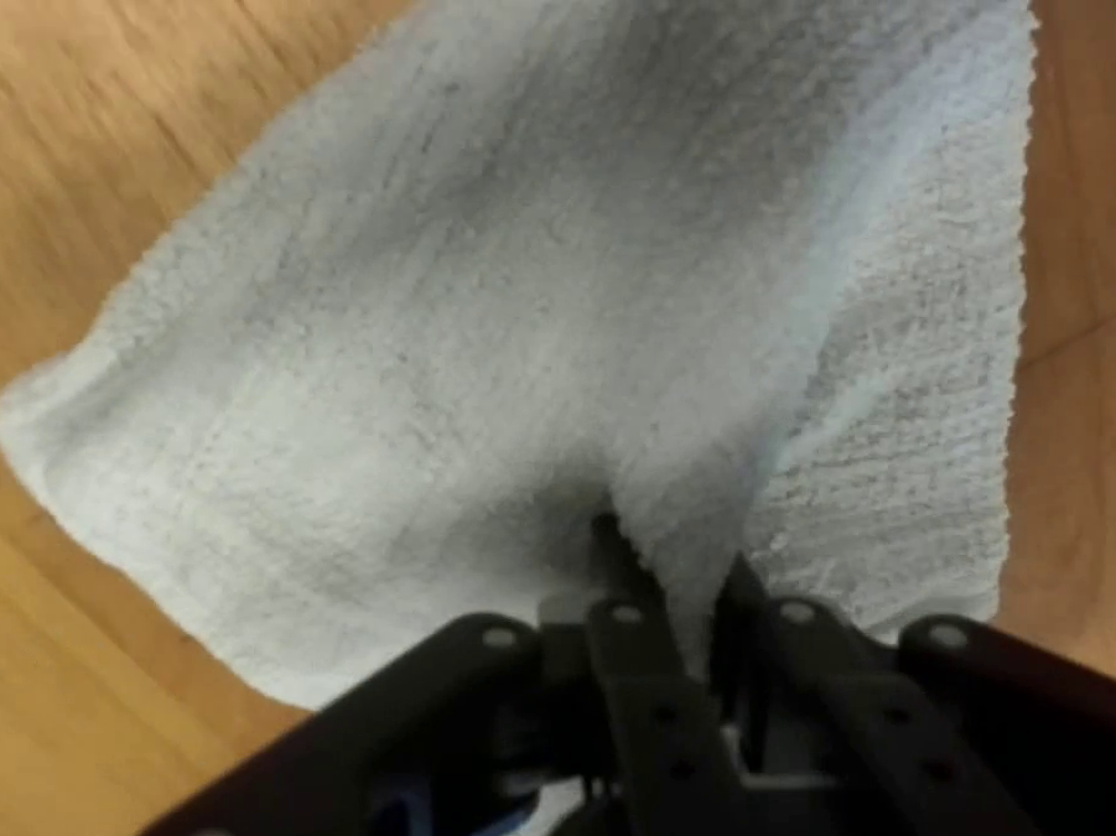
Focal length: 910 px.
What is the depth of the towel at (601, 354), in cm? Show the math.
True size ≈ 16.4 cm
Endpoints: (60, 354), (1018, 354)
Size in the image = 1018 - 60 = 958 px
Depth = focal length * true size / size in the image = 910 * 16.4 / 958 = 15.6 cm
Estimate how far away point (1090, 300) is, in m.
0.174
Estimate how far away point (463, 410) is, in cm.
15.9
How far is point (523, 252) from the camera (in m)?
0.152
